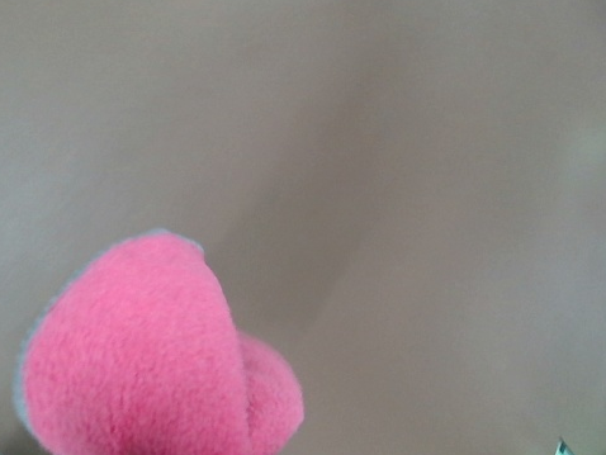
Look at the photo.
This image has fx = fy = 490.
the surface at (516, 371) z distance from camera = 0.540 metres
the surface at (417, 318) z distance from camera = 0.480 metres
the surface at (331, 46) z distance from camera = 0.498 metres
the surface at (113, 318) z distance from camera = 0.118 metres
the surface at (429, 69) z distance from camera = 0.571 metres
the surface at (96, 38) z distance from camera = 0.371 metres
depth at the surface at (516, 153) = 0.625 metres
